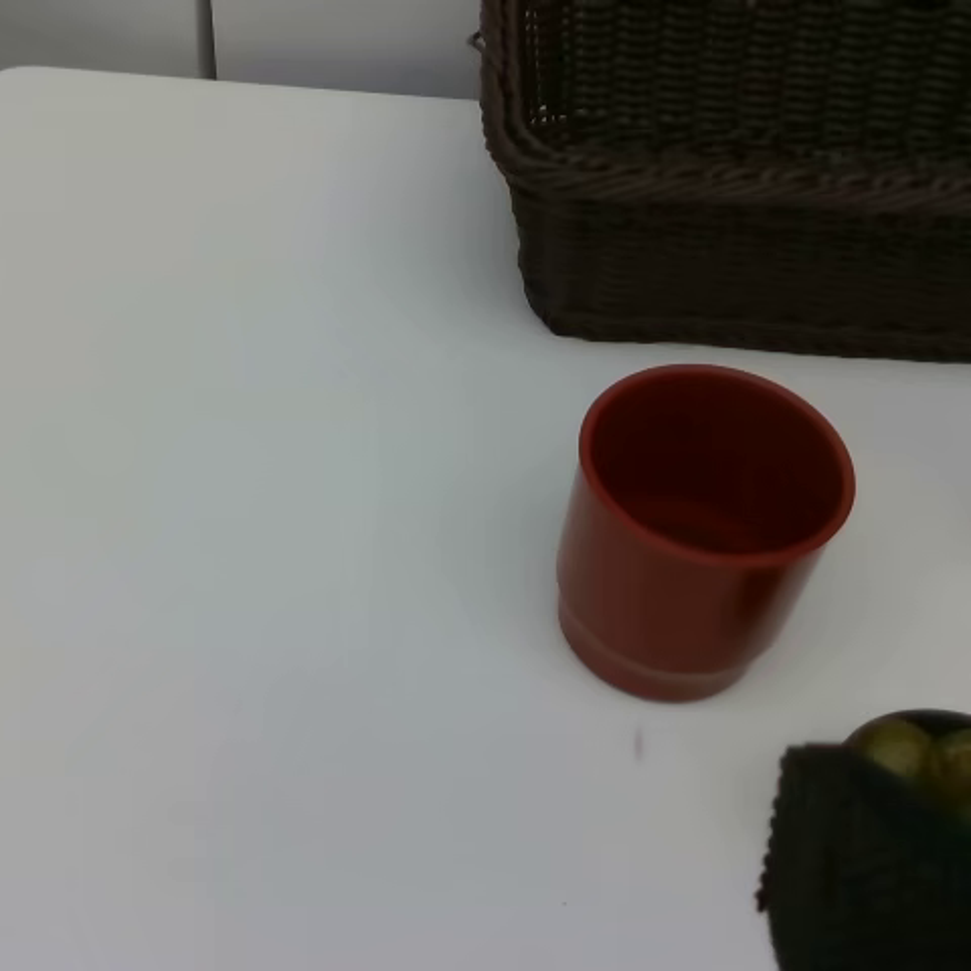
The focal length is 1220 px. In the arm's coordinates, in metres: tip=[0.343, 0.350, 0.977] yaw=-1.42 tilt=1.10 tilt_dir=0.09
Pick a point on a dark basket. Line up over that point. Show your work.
Dark basket: at (739, 172)
Going straight down, the gripper lands: below the image
Offset right in the image ≈ 0.158 m
Offset up in the image ≈ 0.308 m
Image right, in the arm's axes = (cos(yaw), sin(yaw)) = (cos(-1.42), sin(-1.42)) = (0.150, -0.989)
Image up, in the arm's axes = (-sin(yaw), cos(yaw)) = (0.989, 0.150)
Move = offset right × image right + offset up × image up = 0.158 × (0.150, -0.989) + 0.308 × (0.989, 0.150) = (0.328, -0.110) m
Target = tip + move = (0.343, 0.350) + (0.328, -0.110) = (0.671, 0.240) m
Distance to move = √(0.328² + (-0.110)²) = 0.346 m
Lined up to begin with (within 0.02 m)? 0.346 ≥ 0.02, so no
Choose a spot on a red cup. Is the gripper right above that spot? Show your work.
Red cup: at (713, 494)
Going straight down, the gripper lands: below the image
Offset right in the image ≈ 0.153 m
Offset up in the image ≈ 0.215 m
Image right, in the arm's axes = (cos(yaw), sin(yaw)) = (cos(-1.42), sin(-1.42)) = (0.150, -0.989)
Image up, in the arm's axes = (-sin(yaw), cos(yaw)) = (0.989, 0.150)
Move = offset right × image right + offset up × image up = 0.153 × (0.150, -0.989) + 0.215 × (0.989, 0.150) = (0.236, -0.119) m
Target = tip + move = (0.343, 0.350) + (0.236, -0.119) = (0.579, 0.231) m
Distance to move = √(0.236² + (-0.119)²) = 0.264 m
Lined up (within 0.02 m)? 0.264 ≥ 0.02, so no
